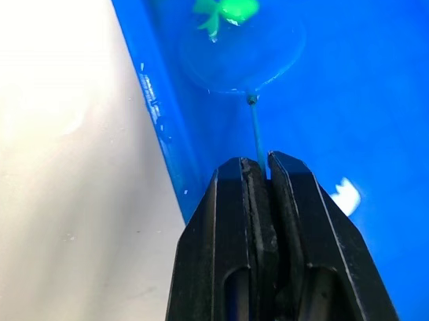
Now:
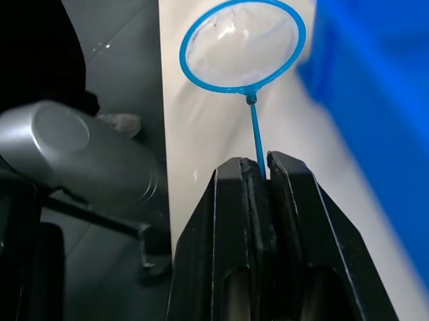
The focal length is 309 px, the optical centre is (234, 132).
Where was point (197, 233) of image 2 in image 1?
on the gripper
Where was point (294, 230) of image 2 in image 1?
on the gripper
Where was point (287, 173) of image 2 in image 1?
on the gripper
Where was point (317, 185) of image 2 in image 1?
on the gripper
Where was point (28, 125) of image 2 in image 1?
out of view
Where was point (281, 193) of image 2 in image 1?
on the gripper
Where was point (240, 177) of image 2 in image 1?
on the gripper
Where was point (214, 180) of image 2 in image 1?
on the gripper
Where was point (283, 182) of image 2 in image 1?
on the gripper
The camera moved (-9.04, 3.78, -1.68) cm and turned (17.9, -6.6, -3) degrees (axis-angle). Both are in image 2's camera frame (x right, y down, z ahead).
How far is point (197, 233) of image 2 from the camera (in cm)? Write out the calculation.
Match in image 1: it moves with the camera, so can't triangulate
Depth ≈ 6.3 cm
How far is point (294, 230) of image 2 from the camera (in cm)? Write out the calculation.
Match in image 1: it moves with the camera, so can't triangulate
Depth ≈ 6.2 cm
